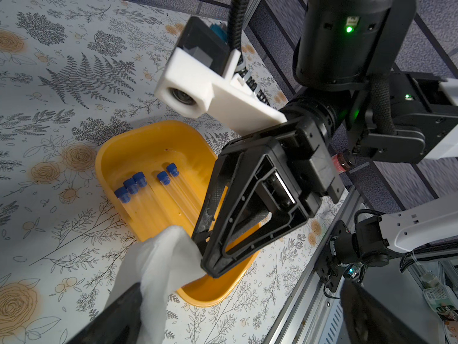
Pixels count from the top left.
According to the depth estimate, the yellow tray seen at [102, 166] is 24.7 centimeters from the camera.
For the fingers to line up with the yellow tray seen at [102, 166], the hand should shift 17.2 centimeters left.
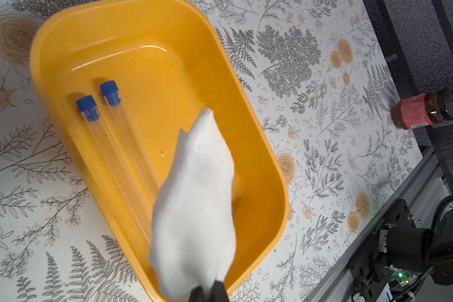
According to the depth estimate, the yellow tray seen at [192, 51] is 27.6 centimeters from the camera.
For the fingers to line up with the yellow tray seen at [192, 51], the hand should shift 1.3 centimeters left.
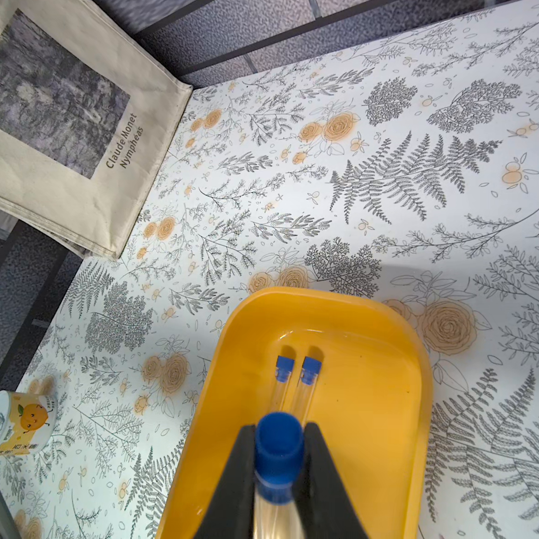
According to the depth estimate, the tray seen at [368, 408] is 24.0 centimeters from the camera.
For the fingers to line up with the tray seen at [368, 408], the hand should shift 7.2 centimeters right.
